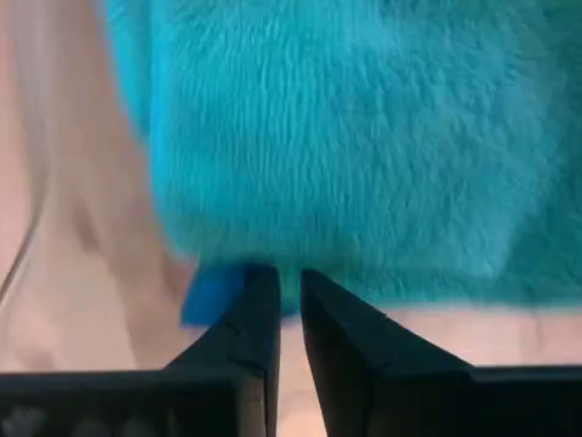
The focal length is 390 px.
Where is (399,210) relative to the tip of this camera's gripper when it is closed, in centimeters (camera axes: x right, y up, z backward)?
(3.5, 2.1, -3.1)

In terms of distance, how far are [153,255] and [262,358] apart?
136 mm

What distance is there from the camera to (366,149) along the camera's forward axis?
0.138m

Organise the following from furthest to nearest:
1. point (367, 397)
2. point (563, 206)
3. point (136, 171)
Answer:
point (136, 171)
point (563, 206)
point (367, 397)

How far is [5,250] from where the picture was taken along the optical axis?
18.7 centimetres

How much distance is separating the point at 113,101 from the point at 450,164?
14.1cm

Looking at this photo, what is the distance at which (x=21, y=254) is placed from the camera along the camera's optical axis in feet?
0.612

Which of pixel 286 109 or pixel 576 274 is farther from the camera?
pixel 576 274

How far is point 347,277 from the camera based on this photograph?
0.140m

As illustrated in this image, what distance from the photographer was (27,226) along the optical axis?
0.183 m

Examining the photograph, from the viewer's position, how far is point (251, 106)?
0.132 m

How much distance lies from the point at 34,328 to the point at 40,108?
4.42 inches

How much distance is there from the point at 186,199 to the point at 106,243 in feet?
0.252

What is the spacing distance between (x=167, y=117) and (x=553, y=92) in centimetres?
13.3

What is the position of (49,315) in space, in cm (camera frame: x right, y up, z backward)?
(-12.5, -5.0, -19.3)

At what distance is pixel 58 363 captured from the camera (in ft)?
0.654

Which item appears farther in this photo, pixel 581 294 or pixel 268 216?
pixel 581 294

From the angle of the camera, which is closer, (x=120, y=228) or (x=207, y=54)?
(x=207, y=54)

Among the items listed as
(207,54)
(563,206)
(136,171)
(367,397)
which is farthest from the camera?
(136,171)

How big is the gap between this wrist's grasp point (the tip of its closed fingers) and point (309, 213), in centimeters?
3.3

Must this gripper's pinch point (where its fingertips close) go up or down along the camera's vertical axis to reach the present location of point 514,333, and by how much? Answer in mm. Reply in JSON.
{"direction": "down", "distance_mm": 29}

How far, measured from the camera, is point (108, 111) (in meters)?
0.169

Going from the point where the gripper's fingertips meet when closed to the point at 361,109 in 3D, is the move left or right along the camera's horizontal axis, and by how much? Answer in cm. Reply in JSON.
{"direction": "right", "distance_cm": 2.2}

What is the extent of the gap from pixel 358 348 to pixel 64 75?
0.564ft

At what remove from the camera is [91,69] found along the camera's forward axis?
0.544 feet

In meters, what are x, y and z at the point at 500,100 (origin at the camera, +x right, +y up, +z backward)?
(0.072, 0.041, -0.142)

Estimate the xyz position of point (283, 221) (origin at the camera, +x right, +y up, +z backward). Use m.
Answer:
(-0.003, -0.001, -0.134)
